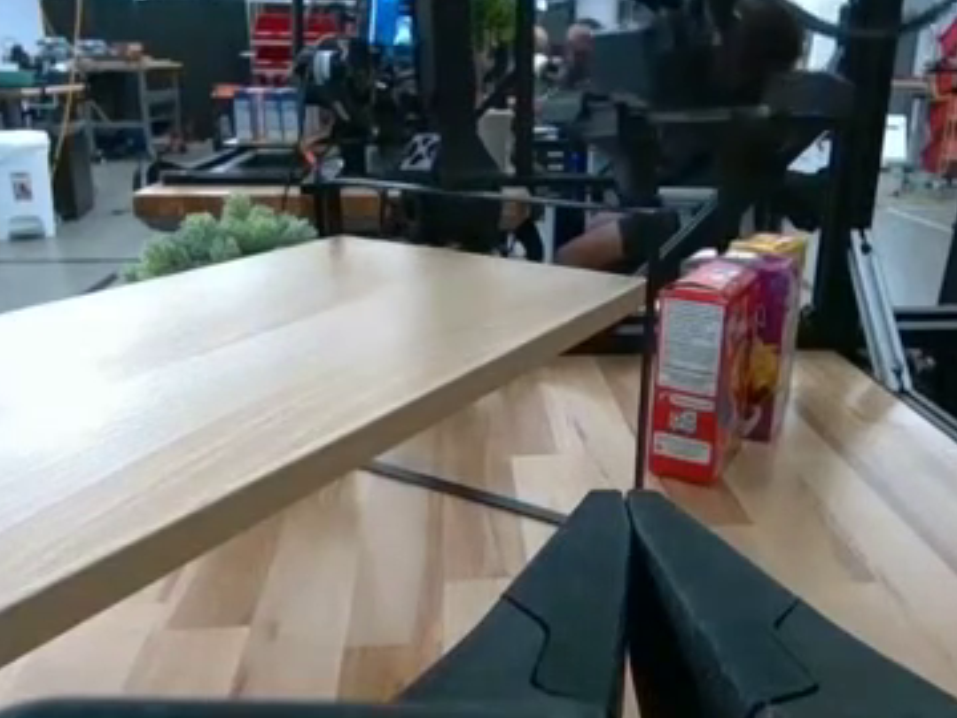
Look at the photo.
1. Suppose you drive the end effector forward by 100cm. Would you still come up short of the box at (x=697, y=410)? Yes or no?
no
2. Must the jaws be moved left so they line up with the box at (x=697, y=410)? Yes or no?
no
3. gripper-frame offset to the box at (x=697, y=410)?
7.6cm right, 14.0cm down, 39.2cm forward
